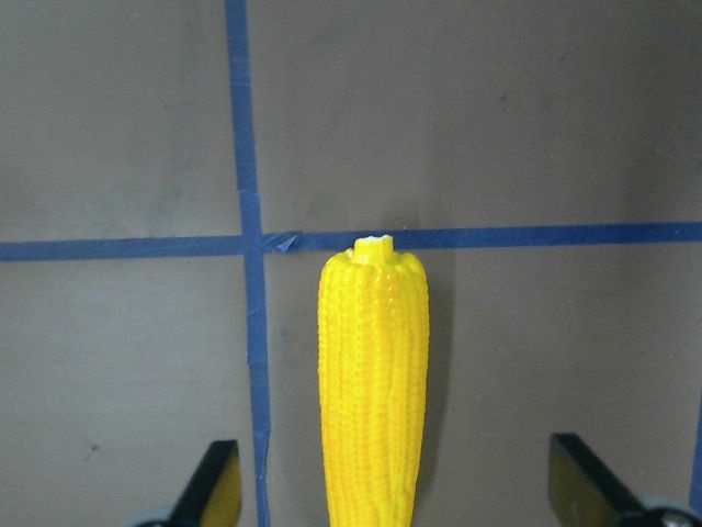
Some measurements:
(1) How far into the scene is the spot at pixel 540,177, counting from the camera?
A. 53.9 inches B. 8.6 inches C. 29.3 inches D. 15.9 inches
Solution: B.
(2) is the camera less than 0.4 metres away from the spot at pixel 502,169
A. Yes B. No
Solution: A.
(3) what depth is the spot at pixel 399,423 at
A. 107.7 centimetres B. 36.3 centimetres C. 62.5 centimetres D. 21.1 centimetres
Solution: D.
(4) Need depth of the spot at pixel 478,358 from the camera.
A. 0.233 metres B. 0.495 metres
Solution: A.
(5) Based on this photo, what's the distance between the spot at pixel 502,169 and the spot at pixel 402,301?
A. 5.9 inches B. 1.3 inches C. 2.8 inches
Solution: C.
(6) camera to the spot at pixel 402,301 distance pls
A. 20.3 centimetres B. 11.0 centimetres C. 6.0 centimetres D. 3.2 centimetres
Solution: A.
